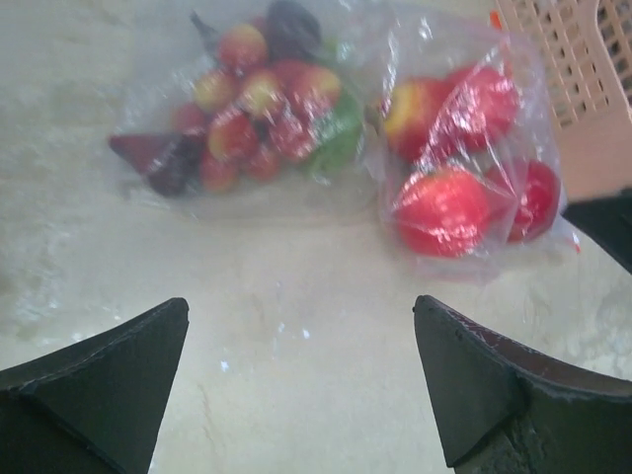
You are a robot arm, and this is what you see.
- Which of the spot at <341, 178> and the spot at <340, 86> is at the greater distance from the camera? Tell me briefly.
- The spot at <341, 178>, it's more distant.
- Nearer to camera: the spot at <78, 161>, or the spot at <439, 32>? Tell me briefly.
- Should be the spot at <78, 161>.
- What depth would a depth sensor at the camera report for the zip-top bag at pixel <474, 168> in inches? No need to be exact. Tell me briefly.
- That's 12 inches.
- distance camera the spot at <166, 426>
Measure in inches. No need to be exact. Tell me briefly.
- Around 11 inches.
